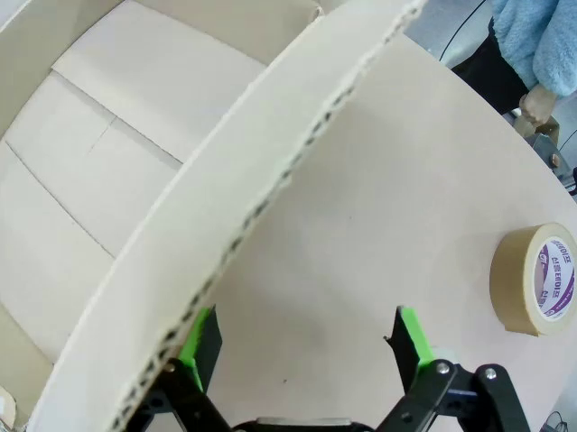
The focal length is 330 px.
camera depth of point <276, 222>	26.0 centimeters
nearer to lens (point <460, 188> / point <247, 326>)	Point <247, 326>
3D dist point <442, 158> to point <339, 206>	12.0 centimeters
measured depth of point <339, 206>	26.8 centimeters
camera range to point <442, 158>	28.9 centimeters
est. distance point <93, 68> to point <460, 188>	39.3 centimeters
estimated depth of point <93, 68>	26.8 centimeters
